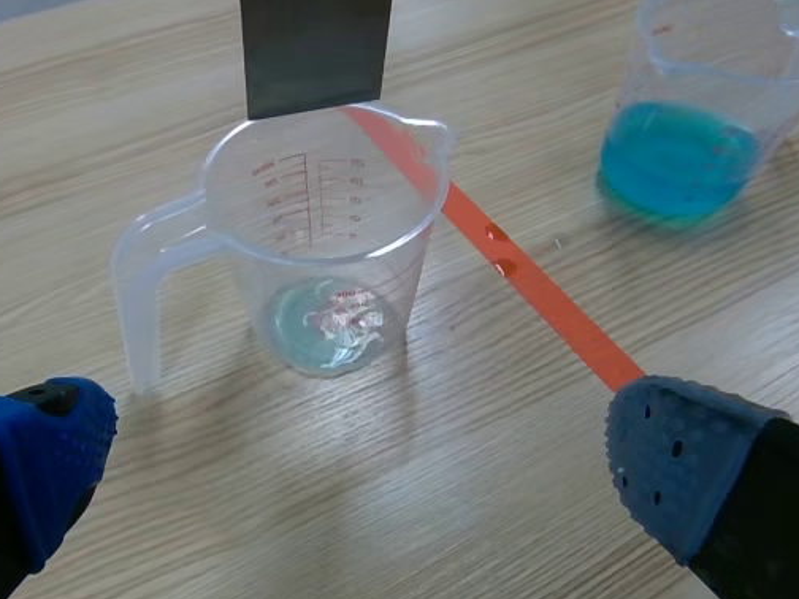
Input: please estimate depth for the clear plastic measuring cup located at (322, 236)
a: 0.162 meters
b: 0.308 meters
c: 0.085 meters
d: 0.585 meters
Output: b
